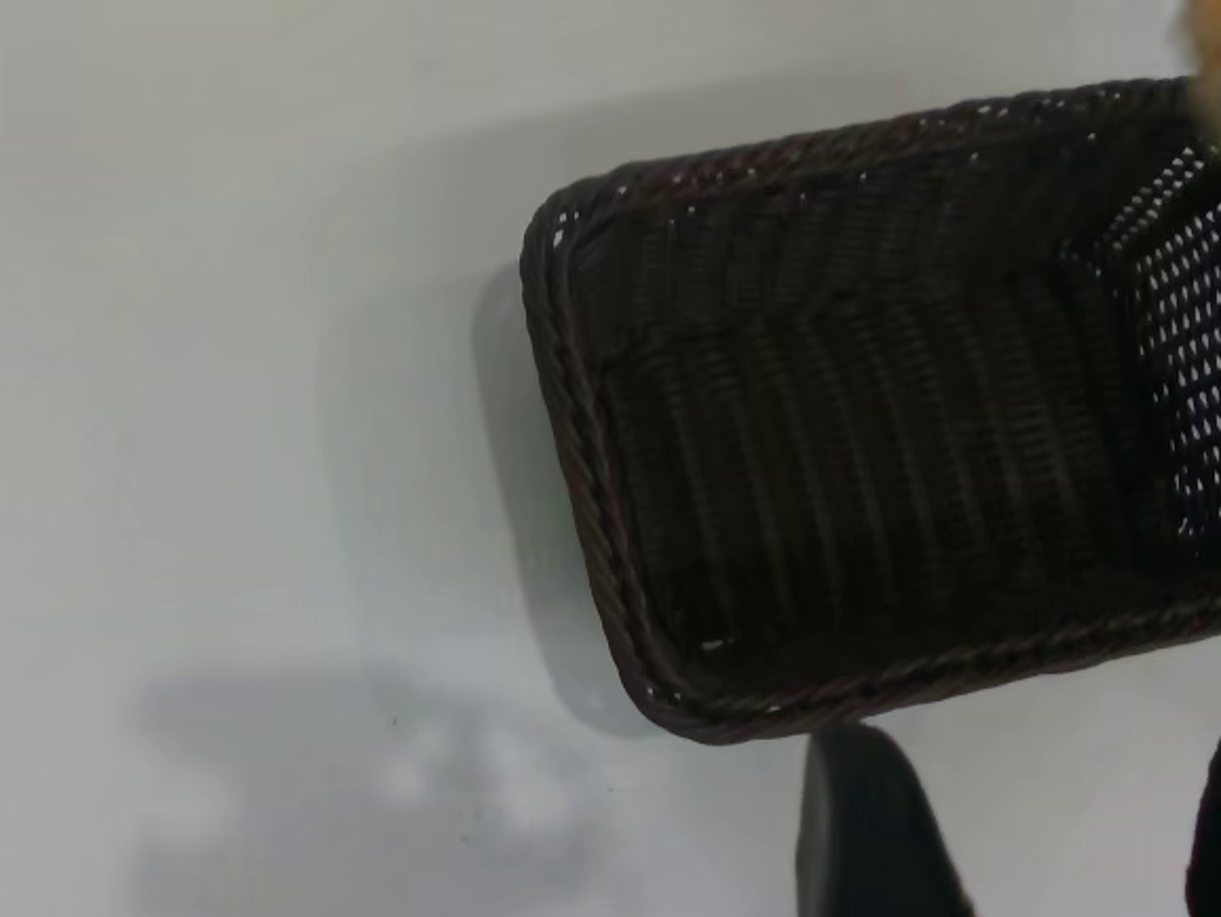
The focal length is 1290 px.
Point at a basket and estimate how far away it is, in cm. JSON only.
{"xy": [884, 423], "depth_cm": 52.6}
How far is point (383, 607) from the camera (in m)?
0.508
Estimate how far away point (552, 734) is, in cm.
51.0
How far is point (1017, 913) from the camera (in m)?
0.526
